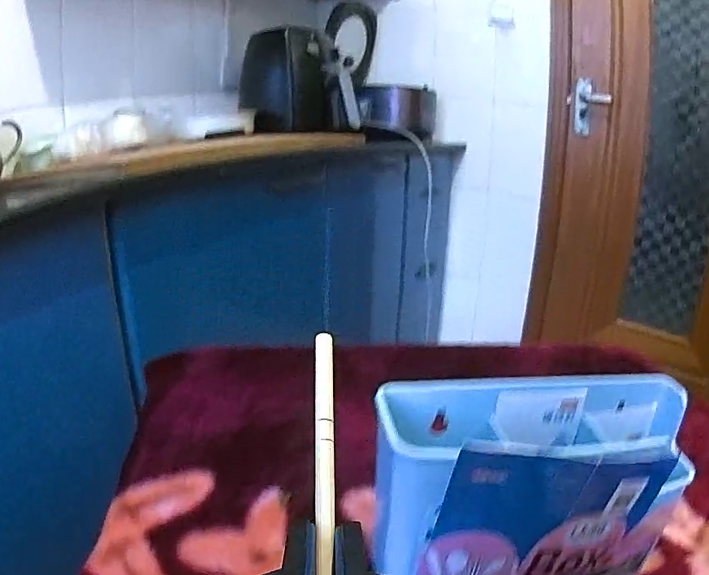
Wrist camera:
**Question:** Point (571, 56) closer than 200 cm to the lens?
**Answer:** Yes.

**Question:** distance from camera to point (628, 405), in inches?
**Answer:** 10.7 in.

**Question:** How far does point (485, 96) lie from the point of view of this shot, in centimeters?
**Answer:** 145.4 cm.

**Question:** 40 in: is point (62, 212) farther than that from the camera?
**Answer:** No.

